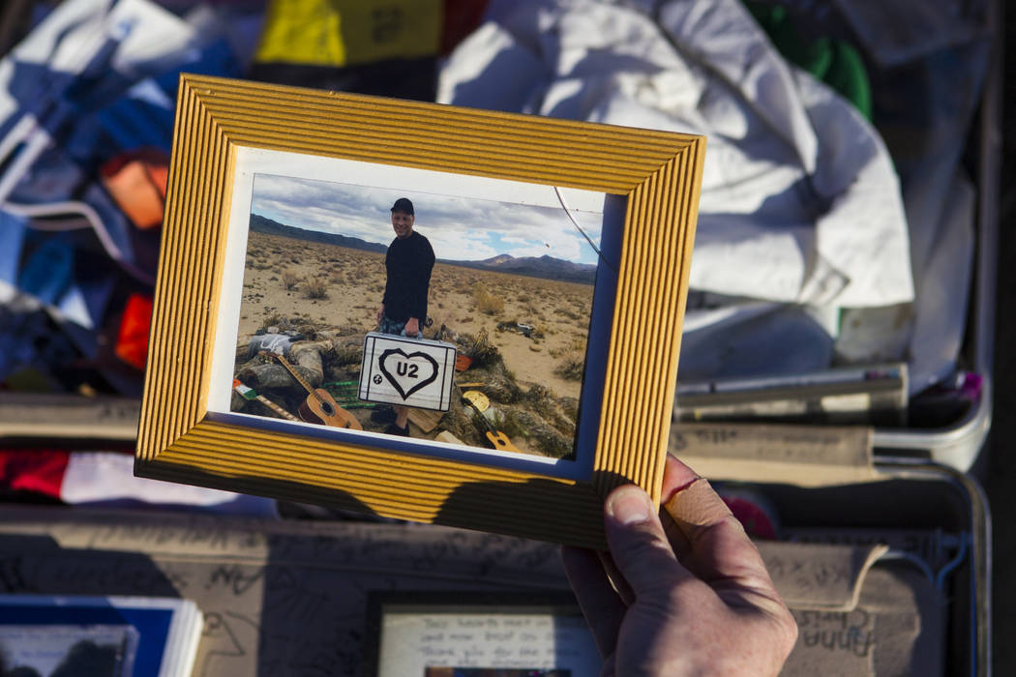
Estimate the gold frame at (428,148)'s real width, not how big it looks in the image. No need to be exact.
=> 20 centimeters
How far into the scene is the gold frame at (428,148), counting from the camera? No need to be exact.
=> 34 centimeters
